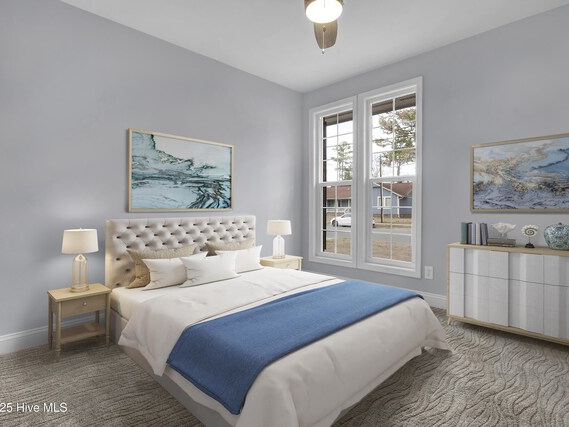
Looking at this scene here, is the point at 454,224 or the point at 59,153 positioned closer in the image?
the point at 59,153

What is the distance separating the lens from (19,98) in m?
2.87

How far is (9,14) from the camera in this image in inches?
111

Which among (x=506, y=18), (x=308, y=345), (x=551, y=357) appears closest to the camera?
(x=308, y=345)

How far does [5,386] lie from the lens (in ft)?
7.74

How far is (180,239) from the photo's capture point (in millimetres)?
3744

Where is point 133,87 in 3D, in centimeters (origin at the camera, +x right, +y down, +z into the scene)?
(-161, -135, 351)

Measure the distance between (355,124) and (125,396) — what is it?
13.4ft

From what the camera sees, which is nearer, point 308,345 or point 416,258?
point 308,345

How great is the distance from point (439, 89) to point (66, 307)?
450cm

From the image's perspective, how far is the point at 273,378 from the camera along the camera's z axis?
5.11 feet

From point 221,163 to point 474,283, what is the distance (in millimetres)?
3281

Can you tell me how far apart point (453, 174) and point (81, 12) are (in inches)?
168

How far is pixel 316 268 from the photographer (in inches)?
206

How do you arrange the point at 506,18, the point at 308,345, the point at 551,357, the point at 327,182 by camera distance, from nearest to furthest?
the point at 308,345
the point at 551,357
the point at 506,18
the point at 327,182

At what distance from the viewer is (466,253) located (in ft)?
11.0

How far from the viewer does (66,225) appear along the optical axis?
123 inches

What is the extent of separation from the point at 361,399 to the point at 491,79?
11.6ft

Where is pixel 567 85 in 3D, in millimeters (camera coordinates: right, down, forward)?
(2749, -1243, 3027)

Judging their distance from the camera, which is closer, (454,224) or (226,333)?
(226,333)

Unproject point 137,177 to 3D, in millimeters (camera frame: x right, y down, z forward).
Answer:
(-1586, -391, 3549)

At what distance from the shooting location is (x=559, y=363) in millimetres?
2586

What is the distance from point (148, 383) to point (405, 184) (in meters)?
3.64
